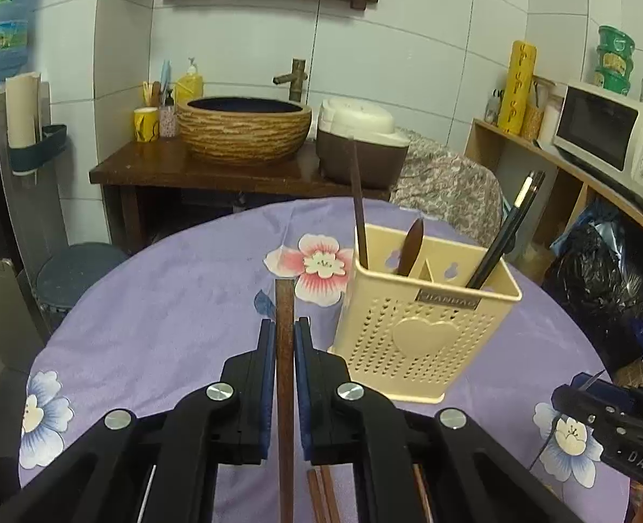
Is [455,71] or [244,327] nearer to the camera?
[244,327]

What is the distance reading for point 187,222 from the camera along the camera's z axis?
103.7 cm

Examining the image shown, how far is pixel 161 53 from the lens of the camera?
35.09 inches

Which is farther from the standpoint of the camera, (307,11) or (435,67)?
(435,67)

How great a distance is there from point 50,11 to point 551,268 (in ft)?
5.00

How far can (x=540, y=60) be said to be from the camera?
91.0 centimetres

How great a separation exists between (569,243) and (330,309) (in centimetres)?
71.0

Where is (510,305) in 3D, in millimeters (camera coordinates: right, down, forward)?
(152, 36, 231)

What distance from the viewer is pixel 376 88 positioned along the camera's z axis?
1.08 m

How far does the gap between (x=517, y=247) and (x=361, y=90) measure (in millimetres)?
844

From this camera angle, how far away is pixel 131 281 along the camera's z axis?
37.8 cm

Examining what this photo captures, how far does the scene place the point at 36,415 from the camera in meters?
0.20

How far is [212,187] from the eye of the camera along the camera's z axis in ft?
2.44

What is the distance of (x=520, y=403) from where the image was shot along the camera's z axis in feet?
1.04

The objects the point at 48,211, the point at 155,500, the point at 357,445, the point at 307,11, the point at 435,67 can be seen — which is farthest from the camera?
the point at 435,67

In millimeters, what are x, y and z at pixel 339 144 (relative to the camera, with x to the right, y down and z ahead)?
(44, -265, 721)

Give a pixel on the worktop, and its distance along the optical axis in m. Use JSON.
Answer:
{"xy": [176, 291], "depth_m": 0.380}

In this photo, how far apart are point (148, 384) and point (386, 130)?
2.241 feet
